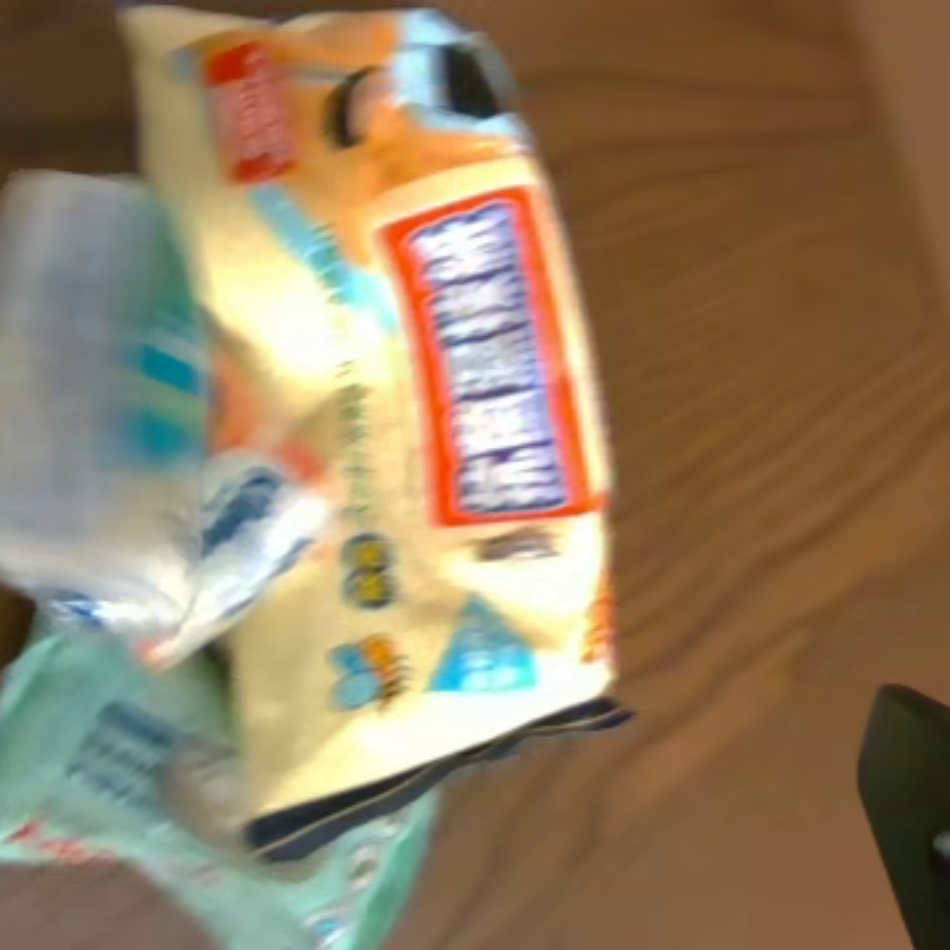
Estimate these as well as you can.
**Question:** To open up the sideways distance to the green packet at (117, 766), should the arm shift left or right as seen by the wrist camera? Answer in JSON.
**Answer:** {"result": "right"}

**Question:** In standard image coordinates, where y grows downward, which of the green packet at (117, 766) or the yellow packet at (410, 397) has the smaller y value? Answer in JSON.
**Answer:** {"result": "the yellow packet"}

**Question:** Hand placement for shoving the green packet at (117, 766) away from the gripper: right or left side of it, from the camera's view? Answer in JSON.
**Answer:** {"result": "right"}

